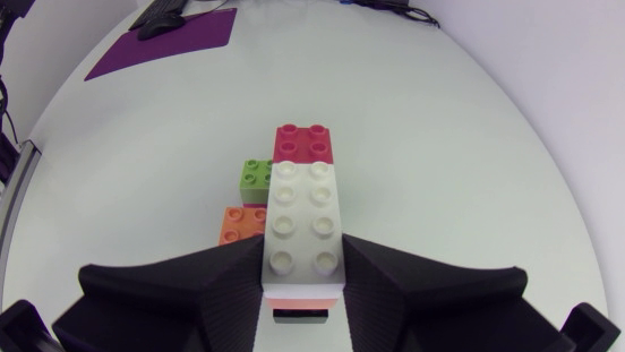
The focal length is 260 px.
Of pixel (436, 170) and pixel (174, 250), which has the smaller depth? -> Pixel (174, 250)
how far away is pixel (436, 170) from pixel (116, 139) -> Around 40.4 cm
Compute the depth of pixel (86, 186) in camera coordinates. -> Around 22.5 cm
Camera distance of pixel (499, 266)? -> Around 19.7 cm
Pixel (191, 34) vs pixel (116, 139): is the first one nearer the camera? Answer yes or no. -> No
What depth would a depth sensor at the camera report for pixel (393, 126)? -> Around 30.1 cm
